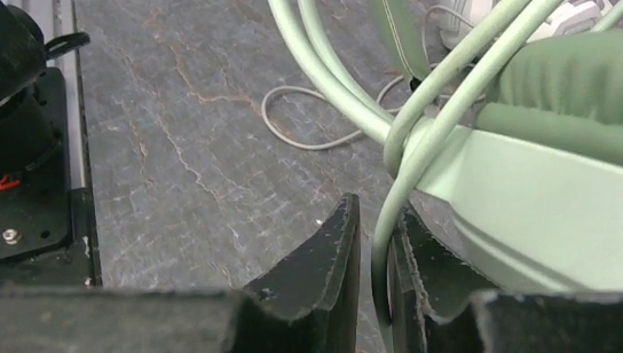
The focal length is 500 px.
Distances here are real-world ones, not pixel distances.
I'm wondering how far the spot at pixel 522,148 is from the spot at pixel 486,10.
40.5 cm
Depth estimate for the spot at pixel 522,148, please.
7.8 cm
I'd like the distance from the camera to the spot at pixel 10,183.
41.3 cm
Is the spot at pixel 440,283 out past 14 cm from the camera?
no
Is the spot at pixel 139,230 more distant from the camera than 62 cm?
no
